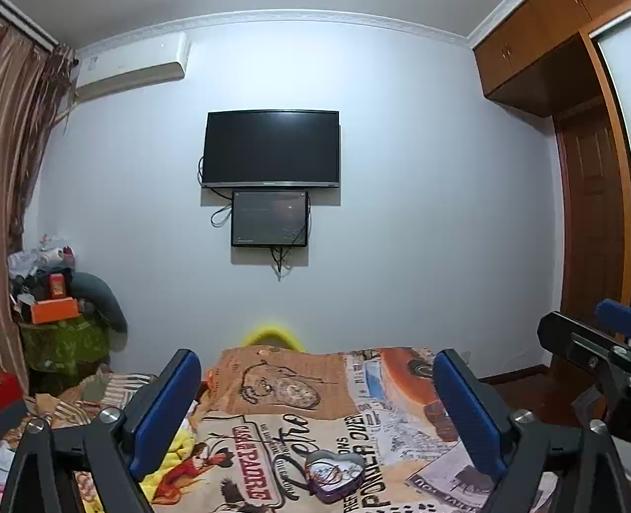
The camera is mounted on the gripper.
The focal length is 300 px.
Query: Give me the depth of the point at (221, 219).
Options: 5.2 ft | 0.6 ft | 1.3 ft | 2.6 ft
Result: 5.2 ft
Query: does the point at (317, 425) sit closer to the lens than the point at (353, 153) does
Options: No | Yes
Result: Yes
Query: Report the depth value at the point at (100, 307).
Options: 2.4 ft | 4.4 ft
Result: 4.4 ft
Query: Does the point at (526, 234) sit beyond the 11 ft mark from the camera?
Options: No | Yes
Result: No
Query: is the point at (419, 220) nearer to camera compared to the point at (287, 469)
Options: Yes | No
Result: No
